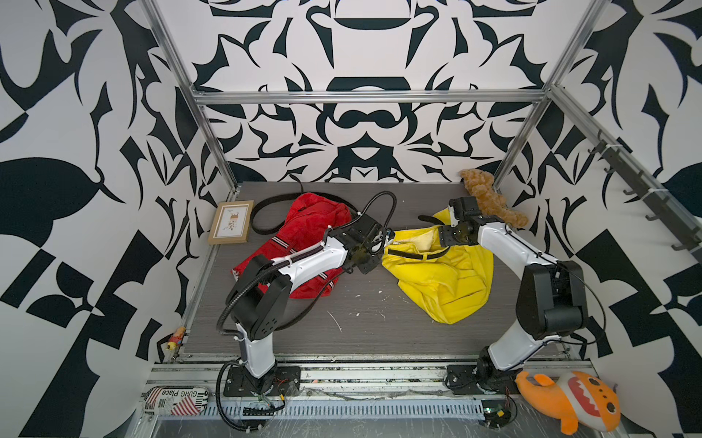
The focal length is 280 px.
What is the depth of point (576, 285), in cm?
47.7
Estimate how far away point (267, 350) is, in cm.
59.6
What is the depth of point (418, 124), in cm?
105.0
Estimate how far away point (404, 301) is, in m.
0.899
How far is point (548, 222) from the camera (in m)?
0.953
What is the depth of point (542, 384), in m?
0.730
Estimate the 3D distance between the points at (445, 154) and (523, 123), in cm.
29.1
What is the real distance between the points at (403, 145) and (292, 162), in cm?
47.2
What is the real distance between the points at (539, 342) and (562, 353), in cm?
44.6
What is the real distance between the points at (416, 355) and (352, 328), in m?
0.204
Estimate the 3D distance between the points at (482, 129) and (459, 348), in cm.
78.8
